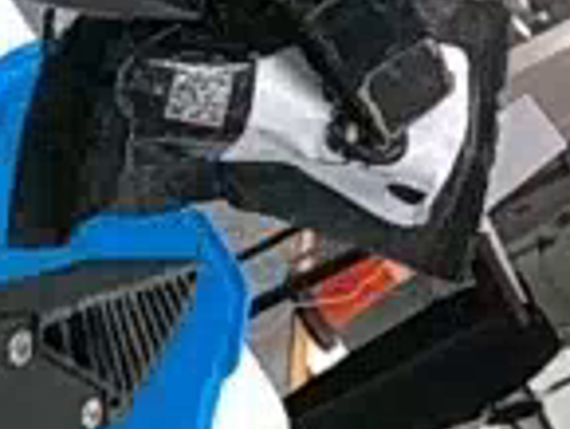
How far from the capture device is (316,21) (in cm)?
20.5

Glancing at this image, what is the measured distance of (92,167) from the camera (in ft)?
0.750

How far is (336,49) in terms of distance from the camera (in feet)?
0.682

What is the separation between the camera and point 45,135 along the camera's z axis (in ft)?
0.758

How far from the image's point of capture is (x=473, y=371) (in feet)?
6.310

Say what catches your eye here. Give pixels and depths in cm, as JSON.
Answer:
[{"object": "black package", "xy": [96, 147], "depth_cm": 22.7}]

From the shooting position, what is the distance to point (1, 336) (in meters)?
0.139
